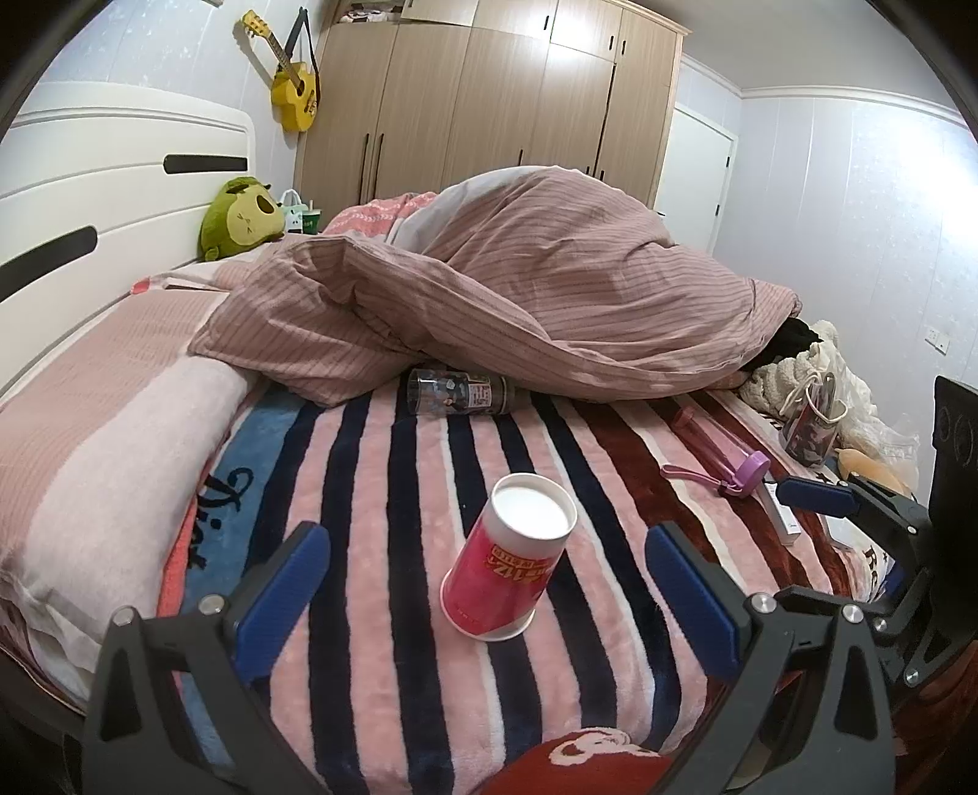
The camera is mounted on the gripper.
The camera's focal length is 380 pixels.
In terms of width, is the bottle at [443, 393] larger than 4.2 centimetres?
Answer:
Yes
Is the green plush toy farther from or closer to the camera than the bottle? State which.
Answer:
Farther
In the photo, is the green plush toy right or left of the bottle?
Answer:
Left
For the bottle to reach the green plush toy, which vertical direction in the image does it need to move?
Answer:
Up
